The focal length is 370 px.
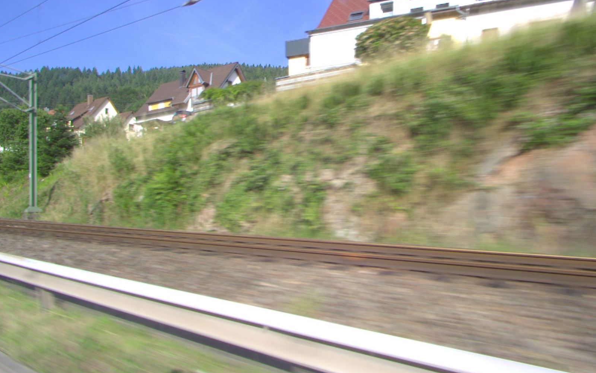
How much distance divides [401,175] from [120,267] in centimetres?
627

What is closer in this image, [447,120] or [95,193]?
[447,120]

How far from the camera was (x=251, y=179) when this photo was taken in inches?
477

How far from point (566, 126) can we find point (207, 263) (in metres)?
7.51

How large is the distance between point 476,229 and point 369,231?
2.56 meters

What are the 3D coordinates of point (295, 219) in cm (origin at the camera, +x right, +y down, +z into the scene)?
(-5, 92, 1072)

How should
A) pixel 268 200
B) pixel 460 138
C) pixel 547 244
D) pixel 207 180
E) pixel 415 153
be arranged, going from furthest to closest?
1. pixel 207 180
2. pixel 268 200
3. pixel 415 153
4. pixel 460 138
5. pixel 547 244

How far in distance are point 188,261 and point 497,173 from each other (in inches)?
263

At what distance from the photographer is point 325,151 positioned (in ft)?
35.3

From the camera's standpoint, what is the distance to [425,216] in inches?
336

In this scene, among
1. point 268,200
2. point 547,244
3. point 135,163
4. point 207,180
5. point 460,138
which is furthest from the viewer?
point 135,163

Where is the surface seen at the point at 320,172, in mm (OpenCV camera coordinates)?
(669, -388, 10583)

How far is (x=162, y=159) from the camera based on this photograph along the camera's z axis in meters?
15.2

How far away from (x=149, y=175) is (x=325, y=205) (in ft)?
28.2

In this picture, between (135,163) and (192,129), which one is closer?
(192,129)

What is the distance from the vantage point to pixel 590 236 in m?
6.58

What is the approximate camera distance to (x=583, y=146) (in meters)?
7.22

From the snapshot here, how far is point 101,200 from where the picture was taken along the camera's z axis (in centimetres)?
1701

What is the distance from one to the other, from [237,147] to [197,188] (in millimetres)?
2271

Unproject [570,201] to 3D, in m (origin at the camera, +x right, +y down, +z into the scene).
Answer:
(5.38, 0.27, 6.92)

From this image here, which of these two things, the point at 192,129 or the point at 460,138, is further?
the point at 192,129

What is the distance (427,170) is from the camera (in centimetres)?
894

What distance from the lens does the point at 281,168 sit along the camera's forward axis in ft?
37.5
